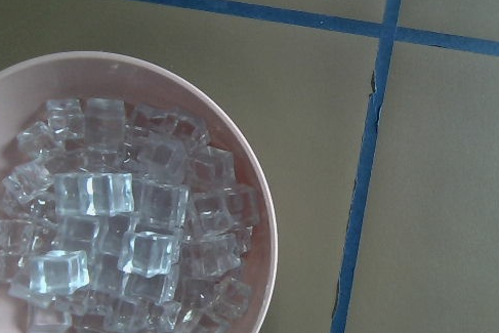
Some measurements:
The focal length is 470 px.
Is the ice at pixel (x=57, y=272) too wide to be grasped by fingers that can open only to 7 centimeters?
1) Yes
2) No
2
Horizontally speaking, does the ice at pixel (x=57, y=272) need to move left or right to be in the middle of the image?
1) right
2) left
1
